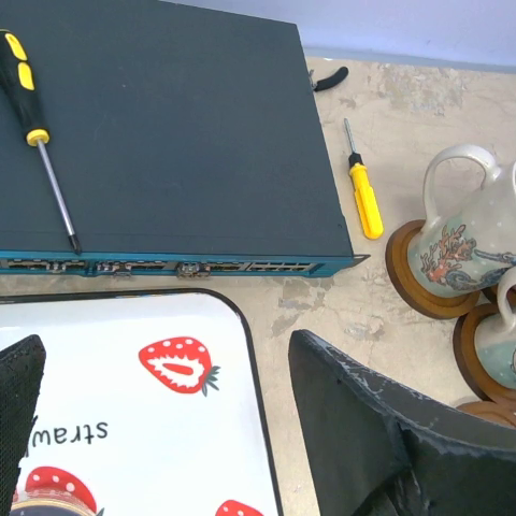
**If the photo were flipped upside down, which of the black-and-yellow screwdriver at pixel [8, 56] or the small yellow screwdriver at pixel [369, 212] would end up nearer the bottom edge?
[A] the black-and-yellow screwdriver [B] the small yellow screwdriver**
A

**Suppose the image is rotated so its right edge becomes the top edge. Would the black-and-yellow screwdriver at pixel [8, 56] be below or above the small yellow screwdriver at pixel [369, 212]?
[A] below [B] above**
A

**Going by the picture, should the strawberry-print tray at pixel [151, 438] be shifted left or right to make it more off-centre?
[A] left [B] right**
A

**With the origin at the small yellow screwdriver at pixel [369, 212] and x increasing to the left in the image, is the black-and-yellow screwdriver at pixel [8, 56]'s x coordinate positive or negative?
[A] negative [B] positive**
B

